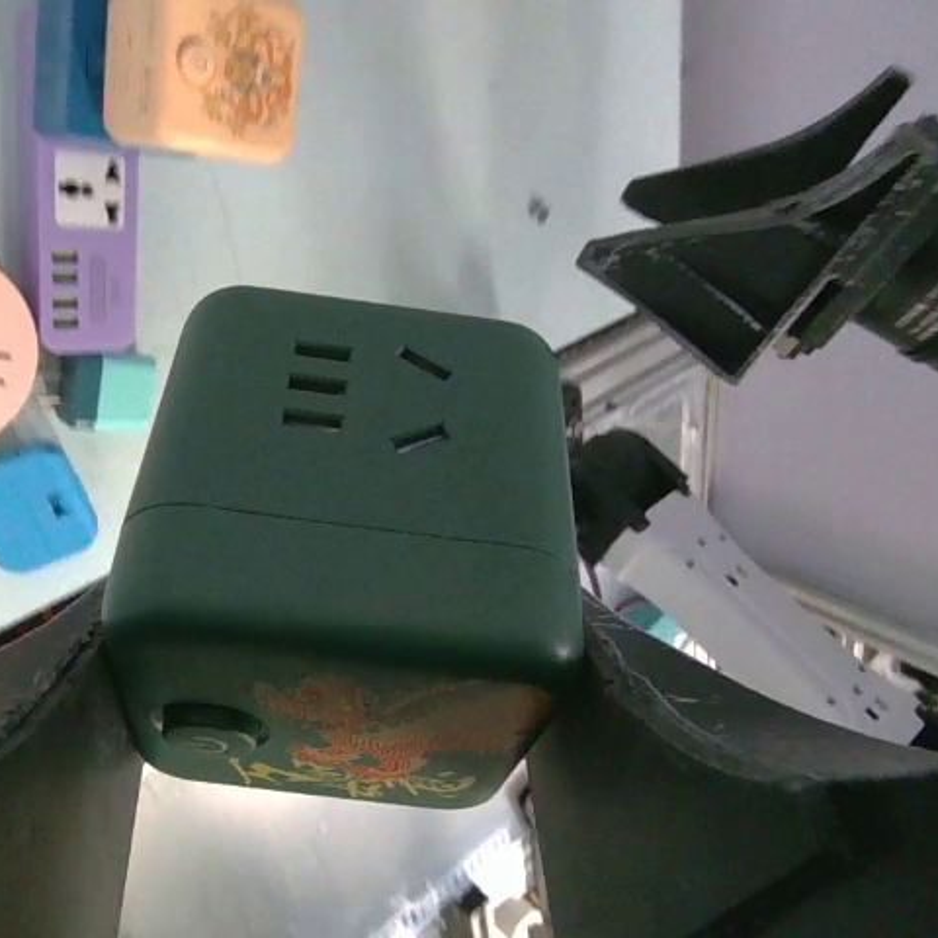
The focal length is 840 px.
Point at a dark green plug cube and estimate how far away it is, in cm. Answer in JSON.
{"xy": [344, 634], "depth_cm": 9.3}
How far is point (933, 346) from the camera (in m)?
0.326
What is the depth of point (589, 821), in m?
0.100
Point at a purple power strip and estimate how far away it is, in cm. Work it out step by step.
Location: (81, 170)
Endpoints: (26, 179), (137, 179)
Size in pixels = 137 - 26 = 111 px
Physical size ~ 5.2 cm
Depth = focal length * physical size / size in pixels = 840 * 5.2 / 111 = 39.4 cm
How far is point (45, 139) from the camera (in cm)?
38.0
